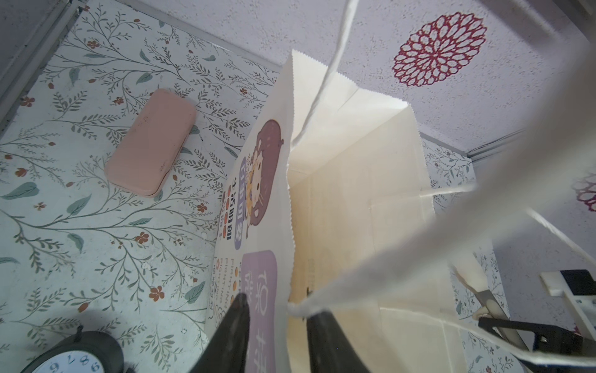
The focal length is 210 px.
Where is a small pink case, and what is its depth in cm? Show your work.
Location: (139, 163)
Edge pixels: (126, 189), (175, 94)
Span in the image = sqrt((175 - 126)^2 + (189 - 94)^2) = 107 px
Real span ≈ 16.2 cm
Distance = focal length * real span / span in the image = 210 * 16.2 / 107 = 31.8 cm
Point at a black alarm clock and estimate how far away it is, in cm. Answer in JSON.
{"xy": [90, 352], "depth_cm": 22.4}
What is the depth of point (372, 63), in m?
0.509
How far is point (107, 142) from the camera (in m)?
0.321
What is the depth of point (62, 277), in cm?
25.9
